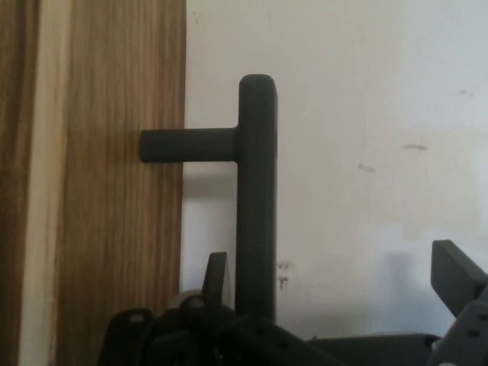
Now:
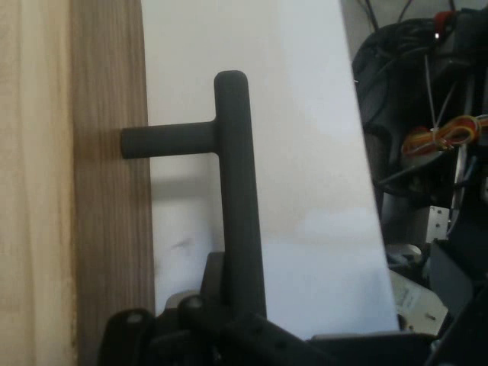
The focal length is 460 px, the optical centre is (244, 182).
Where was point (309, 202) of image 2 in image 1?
out of view
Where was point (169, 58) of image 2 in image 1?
out of view
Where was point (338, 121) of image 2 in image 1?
out of view
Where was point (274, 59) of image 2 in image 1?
out of view
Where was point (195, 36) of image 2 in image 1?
out of view
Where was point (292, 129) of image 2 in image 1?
out of view
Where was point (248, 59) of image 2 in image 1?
out of view
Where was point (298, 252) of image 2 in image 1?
out of view
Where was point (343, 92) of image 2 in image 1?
out of view
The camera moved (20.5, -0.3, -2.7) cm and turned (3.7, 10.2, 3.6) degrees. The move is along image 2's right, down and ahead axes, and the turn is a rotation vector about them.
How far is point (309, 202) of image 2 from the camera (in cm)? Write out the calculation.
In image 1: out of view, so can't triangulate
Depth by eye ≈ 25.6 cm
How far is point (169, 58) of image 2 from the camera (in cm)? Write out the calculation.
In image 1: out of view, so can't triangulate
Depth by eye ≈ 27.2 cm
